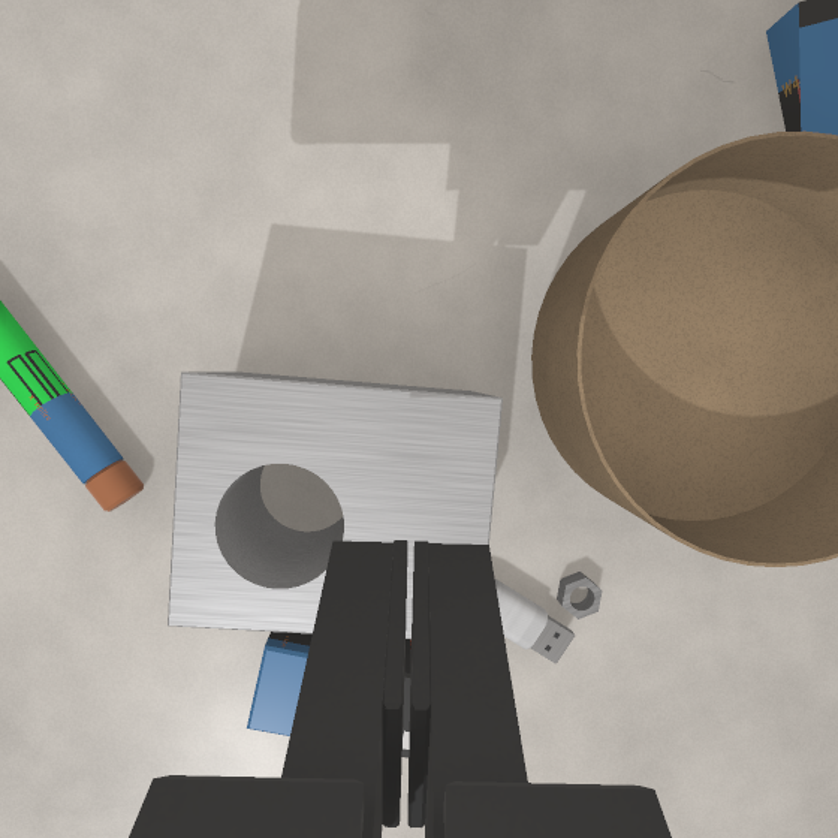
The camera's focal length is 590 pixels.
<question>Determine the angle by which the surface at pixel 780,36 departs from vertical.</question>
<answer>around 0 deg</answer>
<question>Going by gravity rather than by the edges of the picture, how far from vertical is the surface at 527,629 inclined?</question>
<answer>around 90 deg</answer>
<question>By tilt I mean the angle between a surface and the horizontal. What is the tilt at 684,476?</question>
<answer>around 0 deg</answer>
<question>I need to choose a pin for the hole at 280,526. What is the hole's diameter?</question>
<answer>around 3 cm</answer>
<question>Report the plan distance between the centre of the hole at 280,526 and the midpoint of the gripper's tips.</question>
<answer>around 3 cm</answer>
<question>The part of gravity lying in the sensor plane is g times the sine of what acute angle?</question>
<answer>around 6 deg</answer>
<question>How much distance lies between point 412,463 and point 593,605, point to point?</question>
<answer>around 10 cm</answer>
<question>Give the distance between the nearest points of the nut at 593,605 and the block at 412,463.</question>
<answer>around 4 cm</answer>
